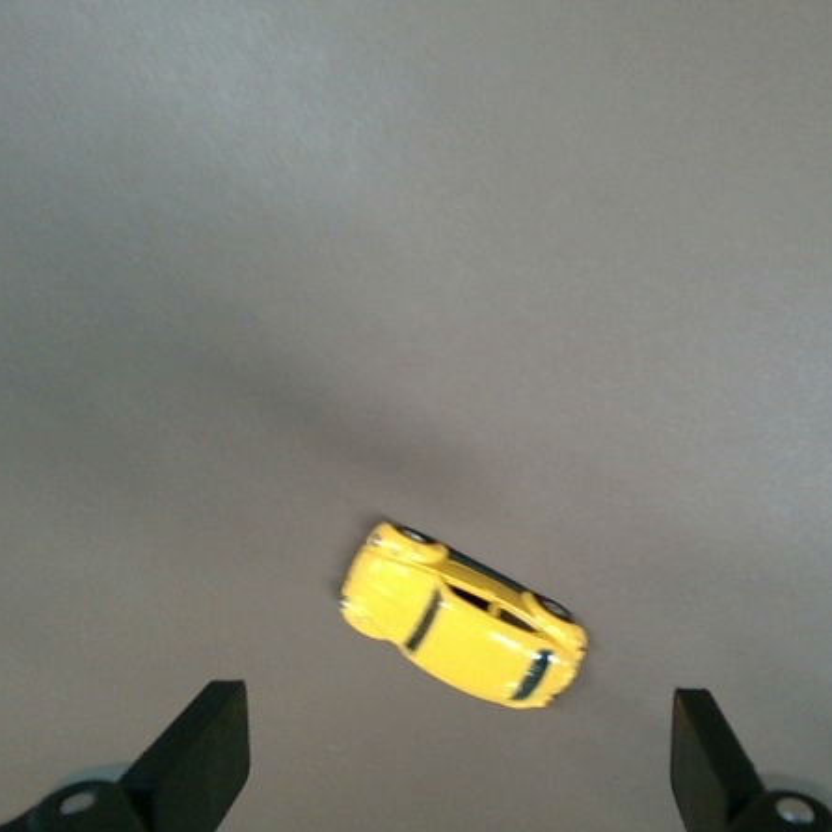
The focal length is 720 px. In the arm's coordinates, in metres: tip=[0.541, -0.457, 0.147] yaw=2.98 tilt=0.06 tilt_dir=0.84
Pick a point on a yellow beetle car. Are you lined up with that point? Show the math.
Yellow beetle car: at (490, 637)
Going straight down, the gripper lands at: (494, 548)
Offset right in the image ≈ -0.001 m
Offset up in the image ≈ -0.027 m
Image right, in the arm's axes = (cos(yaw), sin(yaw)) = (cos(2.98), sin(2.98)) = (-0.987, 0.161)
Image up, in the arm's axes = (-sin(yaw), cos(yaw)) = (-0.161, -0.987)
Move = offset right * image right + offset up * image up = -0.001 * (-0.987, 0.161) + (-0.027) * (-0.161, -0.987) = (0.005, 0.026) m
Target = tip + move = (0.541, -0.457) + (0.005, 0.026) = (0.546, -0.431) m
Length of the move = sqrt(0.005^2 + 0.026^2) = 0.026 m
Lined up (within 0.02 m)? 0.026 >= 0.02, so no
